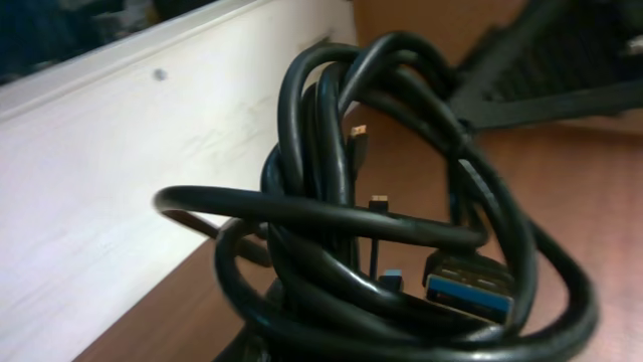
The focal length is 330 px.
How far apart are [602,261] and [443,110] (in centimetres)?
53.1

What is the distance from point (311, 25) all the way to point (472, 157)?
0.756 metres

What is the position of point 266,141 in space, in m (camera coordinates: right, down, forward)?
(-0.129, -0.094, 0.761)

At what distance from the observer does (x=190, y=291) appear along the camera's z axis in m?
0.598

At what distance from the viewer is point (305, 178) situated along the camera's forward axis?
93mm

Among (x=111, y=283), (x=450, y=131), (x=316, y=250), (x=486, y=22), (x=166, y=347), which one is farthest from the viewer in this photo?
(x=486, y=22)

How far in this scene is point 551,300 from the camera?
0.455m

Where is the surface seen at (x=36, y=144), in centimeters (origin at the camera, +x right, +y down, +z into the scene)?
(-38.5, -5.0, 43.5)

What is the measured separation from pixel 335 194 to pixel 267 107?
0.686 meters

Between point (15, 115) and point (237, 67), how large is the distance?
0.357 m

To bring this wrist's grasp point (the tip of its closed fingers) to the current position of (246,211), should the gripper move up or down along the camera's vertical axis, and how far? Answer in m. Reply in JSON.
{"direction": "up", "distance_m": 0.026}

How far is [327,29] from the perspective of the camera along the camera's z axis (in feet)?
2.731

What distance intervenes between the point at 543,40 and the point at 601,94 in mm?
28

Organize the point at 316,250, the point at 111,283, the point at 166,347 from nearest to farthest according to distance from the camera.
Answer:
the point at 316,250, the point at 166,347, the point at 111,283

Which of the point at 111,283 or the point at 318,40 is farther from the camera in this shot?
the point at 318,40

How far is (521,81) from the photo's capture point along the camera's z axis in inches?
4.92

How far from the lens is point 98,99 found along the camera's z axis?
1.572ft

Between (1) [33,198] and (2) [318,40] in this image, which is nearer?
(1) [33,198]

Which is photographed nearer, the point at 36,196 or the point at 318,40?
the point at 36,196

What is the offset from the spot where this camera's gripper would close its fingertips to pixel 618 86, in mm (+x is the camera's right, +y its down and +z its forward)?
(105, -67, 18)

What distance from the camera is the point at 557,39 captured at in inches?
4.72

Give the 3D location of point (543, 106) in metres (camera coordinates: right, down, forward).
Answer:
(0.084, -0.029, 0.122)

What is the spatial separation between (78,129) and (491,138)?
2.651ft

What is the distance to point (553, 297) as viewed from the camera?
457 mm

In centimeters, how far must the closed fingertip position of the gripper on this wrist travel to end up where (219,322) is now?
51.1

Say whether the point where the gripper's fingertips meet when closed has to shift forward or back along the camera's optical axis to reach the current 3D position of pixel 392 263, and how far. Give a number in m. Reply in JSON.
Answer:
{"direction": "forward", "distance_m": 0.458}

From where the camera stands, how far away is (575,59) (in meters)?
0.119
